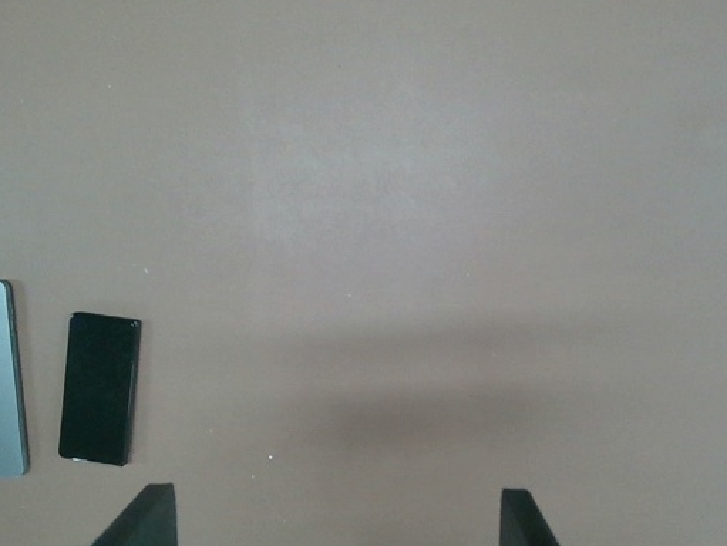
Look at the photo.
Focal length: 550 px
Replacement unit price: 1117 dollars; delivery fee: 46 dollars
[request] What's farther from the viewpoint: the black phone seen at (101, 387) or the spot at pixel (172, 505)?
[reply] black phone seen at (101, 387)
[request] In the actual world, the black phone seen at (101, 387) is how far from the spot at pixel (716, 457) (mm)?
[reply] 649
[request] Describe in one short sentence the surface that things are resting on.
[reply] They are resting on a plain, greyish-brown flat surface with a few tiny pale specks.
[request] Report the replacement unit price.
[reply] 1117 dollars
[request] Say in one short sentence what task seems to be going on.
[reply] The gripper is held open over a mostly empty surface, but no clear task is under way yet.
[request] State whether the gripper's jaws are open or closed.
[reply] Open, spread wide apart
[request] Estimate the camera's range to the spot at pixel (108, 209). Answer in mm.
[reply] 573
